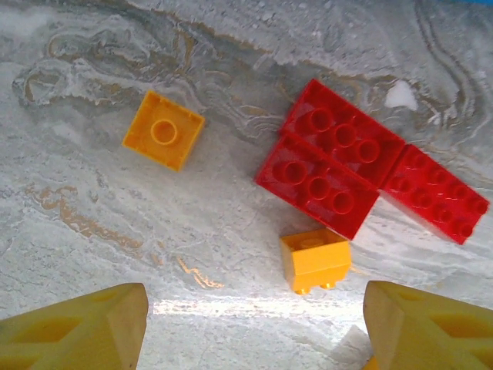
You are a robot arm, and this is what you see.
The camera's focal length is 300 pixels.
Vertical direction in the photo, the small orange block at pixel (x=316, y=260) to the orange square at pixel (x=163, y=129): up.
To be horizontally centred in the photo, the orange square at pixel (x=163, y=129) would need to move right.
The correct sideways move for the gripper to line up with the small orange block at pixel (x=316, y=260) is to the right.
